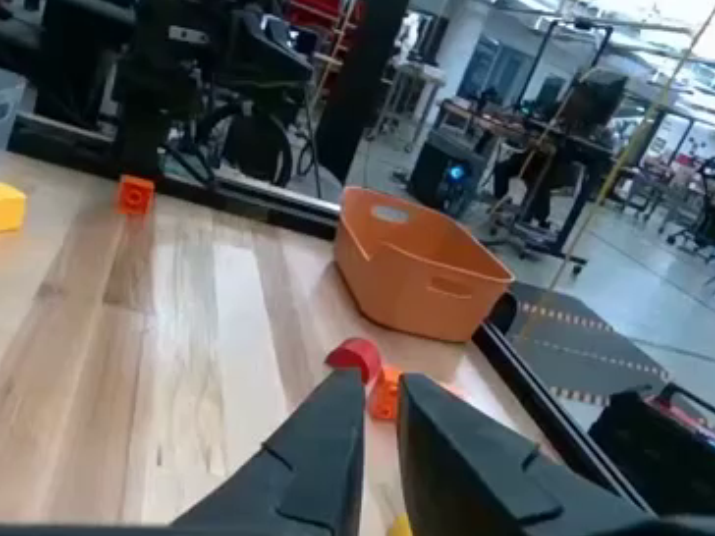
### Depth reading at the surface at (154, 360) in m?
Roughly 0.412 metres.

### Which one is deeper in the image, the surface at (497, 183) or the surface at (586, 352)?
The surface at (497, 183).

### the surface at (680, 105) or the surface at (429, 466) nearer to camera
The surface at (429, 466).

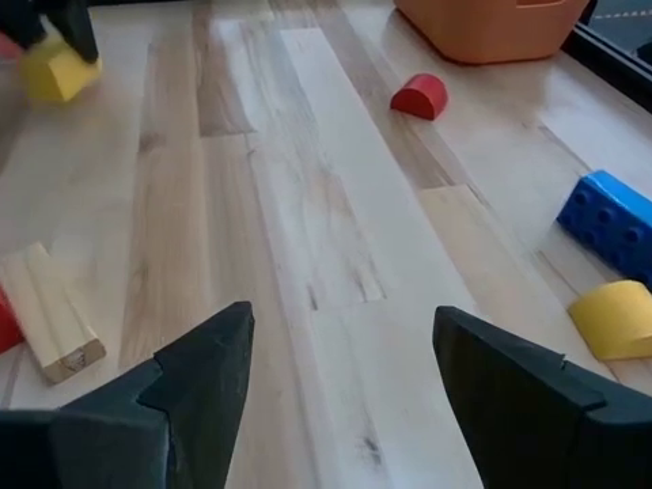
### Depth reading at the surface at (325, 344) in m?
Roughly 0.207 metres.

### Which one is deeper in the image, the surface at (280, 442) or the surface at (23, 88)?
The surface at (23, 88).

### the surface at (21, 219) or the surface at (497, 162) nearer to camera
The surface at (21, 219).

